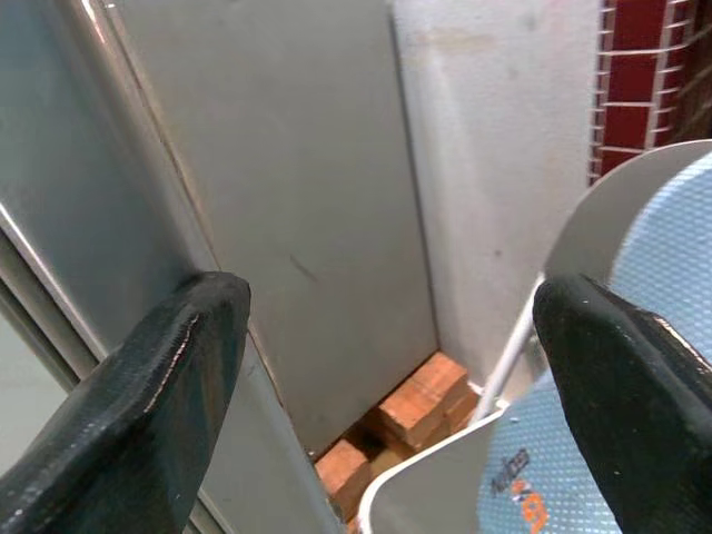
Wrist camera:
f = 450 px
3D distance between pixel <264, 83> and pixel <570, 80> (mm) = 370
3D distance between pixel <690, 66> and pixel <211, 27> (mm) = 493
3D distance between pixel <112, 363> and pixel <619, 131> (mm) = 558
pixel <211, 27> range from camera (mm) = 499
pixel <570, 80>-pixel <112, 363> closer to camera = pixel <112, 363>
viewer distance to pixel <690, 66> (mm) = 436
